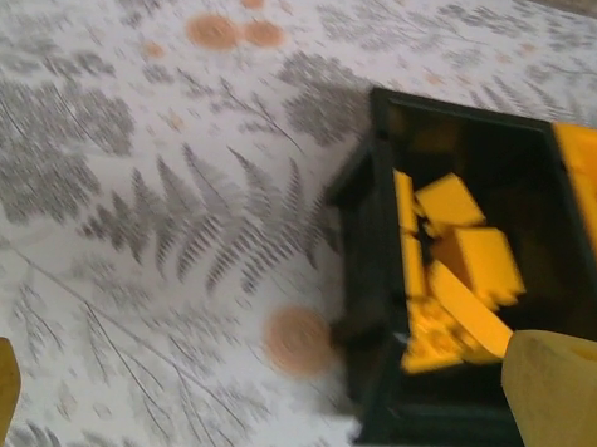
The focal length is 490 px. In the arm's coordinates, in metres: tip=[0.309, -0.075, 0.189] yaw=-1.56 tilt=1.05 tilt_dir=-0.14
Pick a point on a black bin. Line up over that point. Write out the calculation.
Black bin: pixel (385, 377)
Where the gripper would land: (170, 440)
Offset right in the image ≈ 0.084 m
Offset up in the image ≈ 0.020 m
Image right, in the arm's axes = (cos(yaw), sin(yaw)) = (cos(-1.56), sin(-1.56)) = (0.011, -1.000)
Image up, in the arm's axes = (-sin(yaw), cos(yaw)) = (1.000, 0.011)
Move = offset right × image right + offset up × image up = 0.084 × (0.011, -1.000) + 0.020 × (1.000, 0.011) = (0.021, -0.084) m
Goal = tip + move = (0.309, -0.075) + (0.021, -0.084) = (0.330, -0.159) m
Length of the move = √(0.021² + (-0.084)²) = 0.087 m
Lined up to begin with (within 0.02 m)? 0.087 ≥ 0.02, so no
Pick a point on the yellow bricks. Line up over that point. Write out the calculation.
Yellow bricks: pixel (465, 265)
Where the gripper would land: (170, 440)
Offset right in the image ≈ 0.161 m
Offset up in the image ≈ 0.089 m
Image right, in the arm's axes = (cos(yaw), sin(yaw)) = (cos(-1.56), sin(-1.56)) = (0.011, -1.000)
Image up, in the arm's axes = (-sin(yaw), cos(yaw)) = (1.000, 0.011)
Move = offset right × image right + offset up × image up = 0.161 × (0.011, -1.000) + 0.089 × (1.000, 0.011) = (0.091, -0.160) m
Goal = tip + move = (0.309, -0.075) + (0.091, -0.160) = (0.400, -0.235) m
Length of the move = √(0.091² + (-0.160)²) = 0.184 m
Lined up to begin with (within 0.02 m)? 0.184 ≥ 0.02, so no
